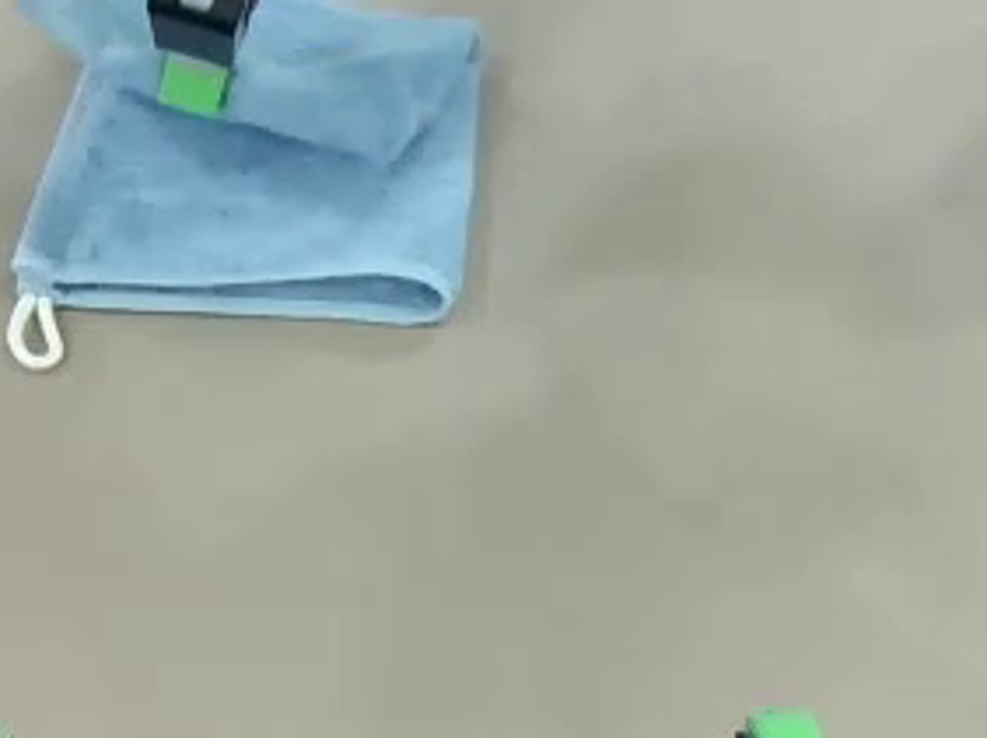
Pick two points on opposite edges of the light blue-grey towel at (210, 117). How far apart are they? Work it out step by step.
Physical span ~ 17.7 cm
Edges: (66, 110), (475, 132)
Span in the image = sqrt((475 - 66)**2 + (132 - 110)**2) = 410 px
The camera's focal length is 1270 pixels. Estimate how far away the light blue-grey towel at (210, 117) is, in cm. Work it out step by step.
Distance = focal length * physical span / span in the image = 1270 * 17.7 / 410 = 54.8 cm
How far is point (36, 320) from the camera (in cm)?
46.7
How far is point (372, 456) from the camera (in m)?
0.44
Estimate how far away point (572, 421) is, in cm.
44.7
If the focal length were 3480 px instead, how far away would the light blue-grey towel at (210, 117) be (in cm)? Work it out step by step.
Distance = focal length * physical span / span in the image = 3480 * 17.7 / 410 = 150.2 cm
